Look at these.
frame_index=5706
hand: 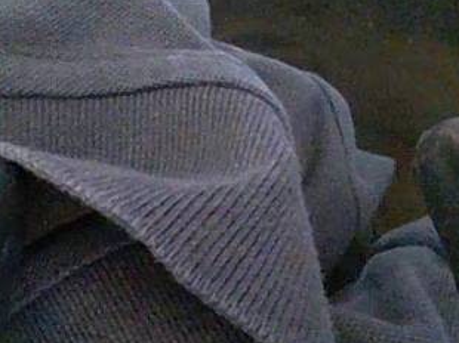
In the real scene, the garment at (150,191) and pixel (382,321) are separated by six centimetres, point to point.
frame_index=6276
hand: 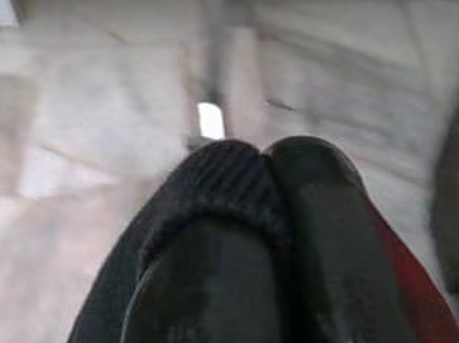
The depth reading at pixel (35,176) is ninety-three centimetres.
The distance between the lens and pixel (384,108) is one hundred one centimetres.
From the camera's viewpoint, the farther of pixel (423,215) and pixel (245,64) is pixel (245,64).
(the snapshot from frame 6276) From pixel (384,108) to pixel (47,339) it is sixty-three centimetres.
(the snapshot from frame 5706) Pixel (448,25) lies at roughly twenty-six centimetres from the camera.
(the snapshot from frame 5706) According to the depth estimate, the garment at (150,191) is nine centimetres from the camera.
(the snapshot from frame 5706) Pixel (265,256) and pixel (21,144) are five centimetres apart.
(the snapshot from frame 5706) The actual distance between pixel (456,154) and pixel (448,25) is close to eighteen centimetres.
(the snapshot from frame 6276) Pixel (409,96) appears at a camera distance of one hundred three centimetres.
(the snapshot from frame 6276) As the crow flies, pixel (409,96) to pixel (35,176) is sixty-two centimetres.
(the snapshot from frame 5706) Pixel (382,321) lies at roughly twelve centimetres from the camera.
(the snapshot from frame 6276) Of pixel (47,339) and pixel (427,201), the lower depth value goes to pixel (47,339).
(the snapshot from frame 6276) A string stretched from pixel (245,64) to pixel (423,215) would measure forty centimetres.
